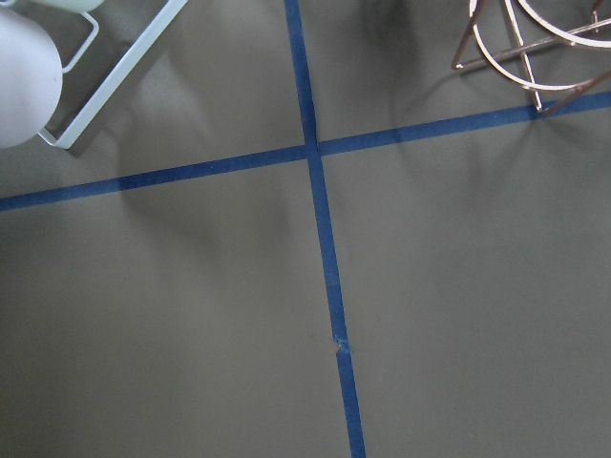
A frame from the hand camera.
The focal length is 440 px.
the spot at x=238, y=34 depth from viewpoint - 12 inches
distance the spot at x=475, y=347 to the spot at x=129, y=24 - 13 inches
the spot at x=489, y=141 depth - 11 inches
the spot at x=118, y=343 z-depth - 13 inches
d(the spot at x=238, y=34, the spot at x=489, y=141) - 7 inches
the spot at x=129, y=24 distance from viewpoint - 13 inches
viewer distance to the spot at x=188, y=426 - 13 inches
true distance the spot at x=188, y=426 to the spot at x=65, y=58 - 11 inches
